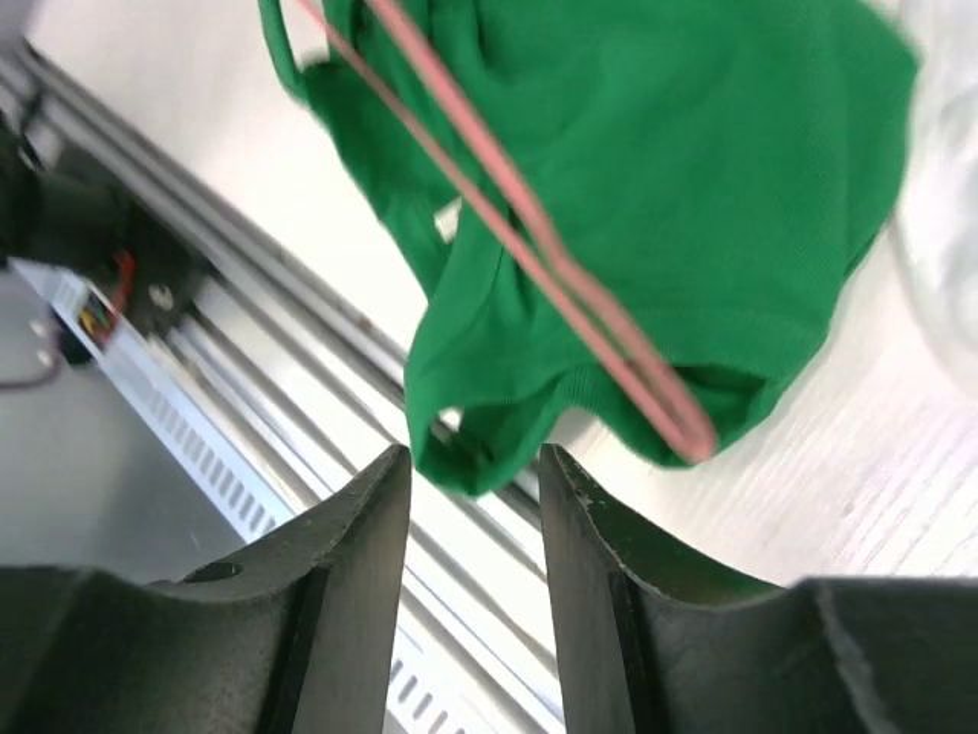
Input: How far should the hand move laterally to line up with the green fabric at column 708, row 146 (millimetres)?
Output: right 90 mm
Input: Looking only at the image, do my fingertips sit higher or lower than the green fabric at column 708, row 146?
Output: lower
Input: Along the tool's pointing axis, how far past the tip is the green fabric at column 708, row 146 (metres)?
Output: 0.136 m
